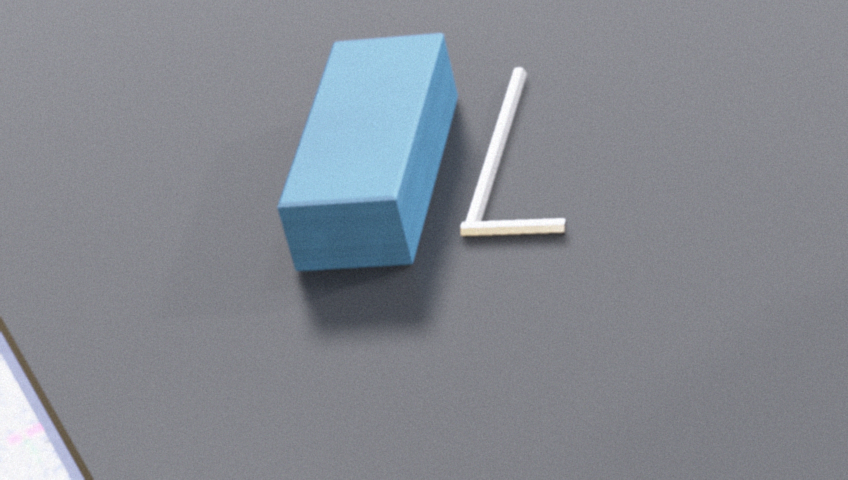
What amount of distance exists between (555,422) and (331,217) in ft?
0.322

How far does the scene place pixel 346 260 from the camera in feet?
2.435

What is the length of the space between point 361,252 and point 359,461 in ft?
0.266

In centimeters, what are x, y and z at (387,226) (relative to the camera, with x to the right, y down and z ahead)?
(-1.0, -0.4, 73.2)

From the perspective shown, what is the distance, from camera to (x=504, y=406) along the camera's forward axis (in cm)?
68.4

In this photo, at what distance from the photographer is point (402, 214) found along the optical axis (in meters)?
0.732

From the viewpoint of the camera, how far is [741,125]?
2.500 feet

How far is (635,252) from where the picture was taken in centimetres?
72.4

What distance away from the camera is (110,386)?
2.375 feet

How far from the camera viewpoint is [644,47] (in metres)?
0.805

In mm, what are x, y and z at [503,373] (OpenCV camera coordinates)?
(21, 35, 694)

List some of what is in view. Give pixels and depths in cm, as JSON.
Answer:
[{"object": "block", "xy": [369, 154], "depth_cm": 74.5}]

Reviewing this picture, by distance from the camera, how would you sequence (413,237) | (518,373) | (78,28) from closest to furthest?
1. (518,373)
2. (413,237)
3. (78,28)

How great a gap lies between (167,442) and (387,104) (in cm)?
12.5

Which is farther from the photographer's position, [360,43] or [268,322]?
[360,43]

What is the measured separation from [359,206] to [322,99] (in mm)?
54

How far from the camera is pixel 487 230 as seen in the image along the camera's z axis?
0.741 metres
